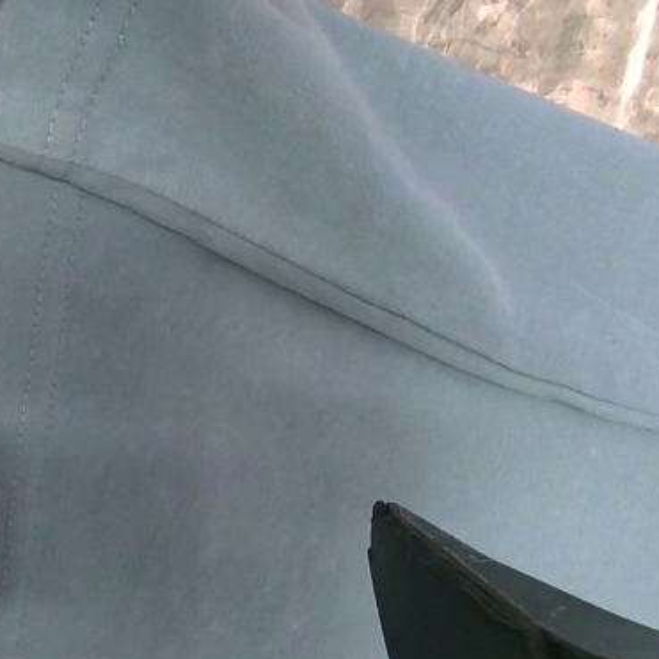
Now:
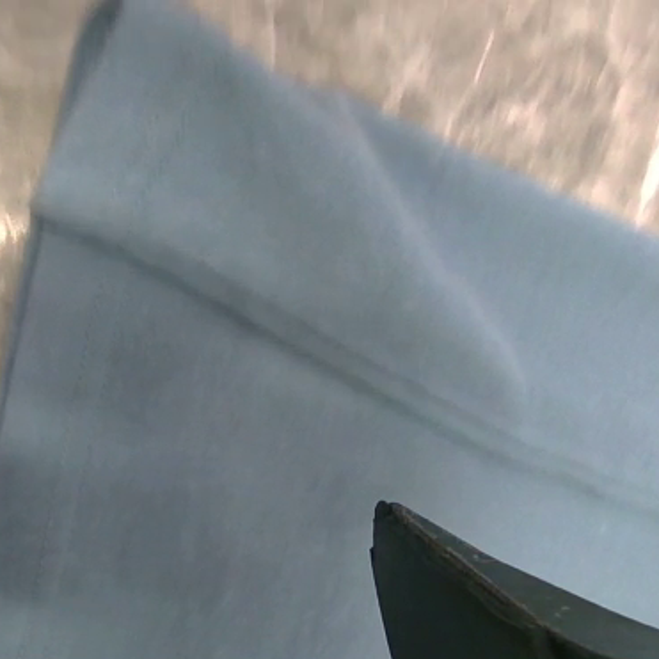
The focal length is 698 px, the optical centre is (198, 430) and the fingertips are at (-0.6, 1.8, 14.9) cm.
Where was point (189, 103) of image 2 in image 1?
[128, 1]
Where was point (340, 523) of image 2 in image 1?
[323, 463]
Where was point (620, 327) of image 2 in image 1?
[605, 235]
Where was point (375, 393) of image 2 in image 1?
[352, 321]
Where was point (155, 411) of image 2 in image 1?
[119, 354]
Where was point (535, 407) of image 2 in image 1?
[520, 327]
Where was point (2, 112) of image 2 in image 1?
out of view
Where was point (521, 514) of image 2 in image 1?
[509, 439]
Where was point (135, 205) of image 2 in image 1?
[78, 124]
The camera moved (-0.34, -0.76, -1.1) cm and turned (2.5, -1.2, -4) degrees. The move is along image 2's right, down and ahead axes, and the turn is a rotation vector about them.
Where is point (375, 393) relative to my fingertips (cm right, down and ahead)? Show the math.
Match in image 1: (352, 321)
Lens distortion: small
With the camera's turn undone = (352, 321) rotated by (-2.5, 1.2, 4) degrees = (373, 363)
Disparity in y = 363 - 393 = -30 px
Pixels from centre = 363 - 430 = -67 px
Depth = (focal length * move down - pixels from centre * move ahead) / disparity = (698 * (-0.76) - (-67) * (-1.1)) / (-30) = (-530.48 - 73.7) / (-30) = -604.18 / (-30) = 20.1 cm
Right of the camera = (x - centre x) * depth / focal length = (375 - 198) * 20.1 / 698 = 5.1 cm
Down from the camera = (y - centre y) * depth / focal length = (393 - 430) * 20.1 / 698 = -1.1 cm
Offset = (right, down, depth) - fingertips = (5.1, -1.1, 20.1) - (-0.6, 1.8, 14.9) = (5.7, -2.9, 5.2) cm
Is that point where the fingertips would close? no
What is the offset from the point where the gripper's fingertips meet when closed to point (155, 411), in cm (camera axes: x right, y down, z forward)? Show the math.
Match in image 1: (119, 354)
Lens distortion: small
With the camera's turn undone = (119, 354) rotated by (-2.5, 1.2, 4) degrees = (138, 380)
Disparity in y = 380 - 411 = -31 px
Pixels from centre = 380 - 430 = -50 px
Depth = (focal length * move down - pixels from centre * move ahead) / disparity = (698 * (-0.76) - (-50) * (-1.1)) / (-31) = (-530.48 - 55) / (-31) = -585.48 / (-31) = 18.9 cm
Right of the camera = (x - centre x) * depth / focal length = (155 - 198) * 18.9 / 698 = -1.2 cm
Down from the camera = (y - centre y) * depth / focal length = (411 - 430) * 18.9 / 698 = -0.5 cm
Offset = (right, down, depth) - fingertips = (-1.2, -0.5, 18.9) - (-0.6, 1.8, 14.9) = (-0.6, -2.3, 4.0) cm
Is that point where the fingertips would close? no
